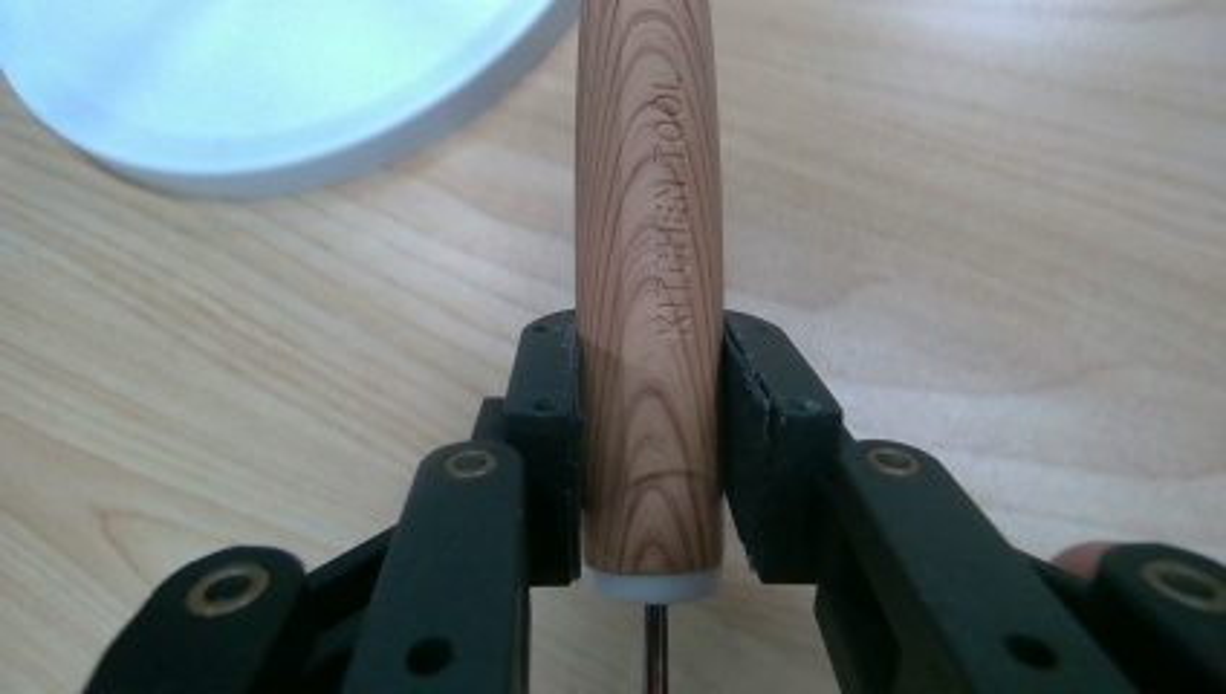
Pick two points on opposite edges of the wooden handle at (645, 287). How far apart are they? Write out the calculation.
Physical size ≈ 2.1 cm
Endpoints: (579, 287), (721, 287)
Size in the image = 721 - 579 = 142 px
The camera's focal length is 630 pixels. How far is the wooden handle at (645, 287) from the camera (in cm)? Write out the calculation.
Depth = focal length * physical size / size in the image = 630 * 2.1 / 142 = 9.3 cm
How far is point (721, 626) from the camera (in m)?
0.132
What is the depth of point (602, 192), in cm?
9.4
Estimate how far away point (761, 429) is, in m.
0.077
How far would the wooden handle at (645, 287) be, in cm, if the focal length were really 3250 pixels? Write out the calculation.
Depth = focal length * physical size / size in the image = 3250 * 2.1 / 142 = 48.1 cm
